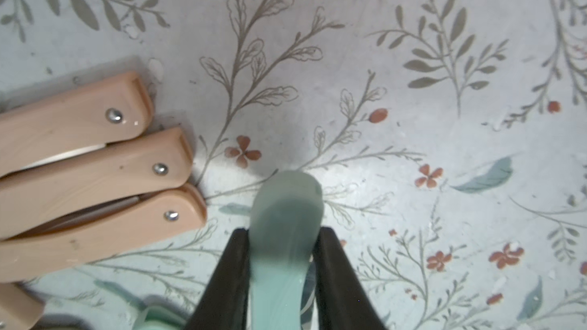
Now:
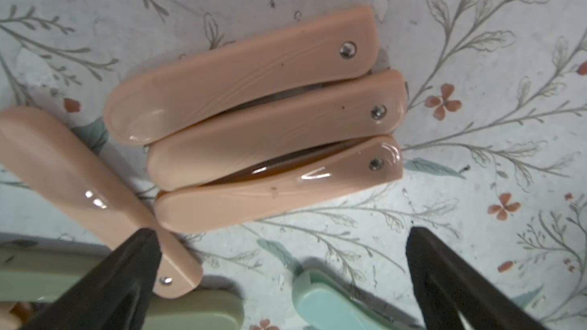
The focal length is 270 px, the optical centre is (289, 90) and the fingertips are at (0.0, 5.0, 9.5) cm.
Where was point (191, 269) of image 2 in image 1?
[25, 312]
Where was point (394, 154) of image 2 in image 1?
[189, 205]
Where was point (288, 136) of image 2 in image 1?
[77, 193]
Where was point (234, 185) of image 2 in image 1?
[34, 239]
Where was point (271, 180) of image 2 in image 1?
[68, 234]
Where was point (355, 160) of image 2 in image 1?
[149, 213]
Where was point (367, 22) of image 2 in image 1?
[126, 90]
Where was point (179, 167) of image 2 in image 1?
out of view
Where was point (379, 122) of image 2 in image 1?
[165, 178]
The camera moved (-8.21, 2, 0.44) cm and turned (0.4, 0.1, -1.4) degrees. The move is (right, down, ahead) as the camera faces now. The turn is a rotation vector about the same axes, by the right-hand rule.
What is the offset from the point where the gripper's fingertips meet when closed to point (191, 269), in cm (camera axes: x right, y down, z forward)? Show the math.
In image 1: (25, 312)
Lens distortion: small
With the camera's turn undone = (25, 312) rotated by (-0.4, -0.1, 1.4) degrees = (17, 309)
Disparity in x = 17 - 191 = -174 px
Pixels from centre = 17 - 289 = -272 px
Depth = (focal length * move right - pixels from centre * move ahead) / disparity = (270 * (-8.21) - (-272) * 0.44) / (-174) = (-2216.7 - (-119.68)) / (-174) = -2097.02 / (-174) = 12.1 cm
Right of the camera ~ -4.4 cm
Down from the camera ~ 7.5 cm
From the fingertips = (right, down, depth) - fingertips = (-4.4, 7.5, 12.1) - (0.0, 5.0, 9.5) = (-4.4, 2.5, 2.6) cm
Between the fingers? no
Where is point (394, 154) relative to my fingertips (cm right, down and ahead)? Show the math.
In image 1: (189, 205)
Lens distortion: small
With the camera's turn undone = (189, 205) rotated by (-0.4, -0.1, 1.4) degrees = (185, 205)
Disparity in x = 185 - 394 = -209 px
Pixels from centre = 185 - 289 = -104 px
Depth = (focal length * move right - pixels from centre * move ahead) / disparity = (270 * (-8.21) - (-104) * 0.44) / (-209) = (-2216.7 - (-45.76)) / (-209) = -2170.94 / (-209) = 10.4 cm
Right of the camera ~ 4.1 cm
Down from the camera ~ 2.3 cm
From the fingertips = (right, down, depth) - fingertips = (4.1, 2.3, 10.4) - (0.0, 5.0, 9.5) = (4.1, -2.7, 0.9) cm
Between the fingers? no
